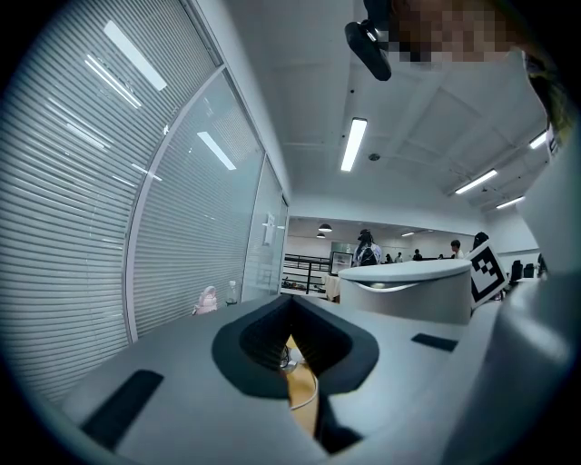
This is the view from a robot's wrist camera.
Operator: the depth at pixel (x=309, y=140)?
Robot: 2.61 m
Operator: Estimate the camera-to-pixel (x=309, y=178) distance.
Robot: 3.65 m
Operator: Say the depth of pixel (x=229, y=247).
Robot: 1.07 m
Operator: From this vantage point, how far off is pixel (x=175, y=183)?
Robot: 0.53 m
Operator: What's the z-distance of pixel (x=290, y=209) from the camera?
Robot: 3.54 m
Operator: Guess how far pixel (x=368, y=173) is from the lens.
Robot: 3.47 m
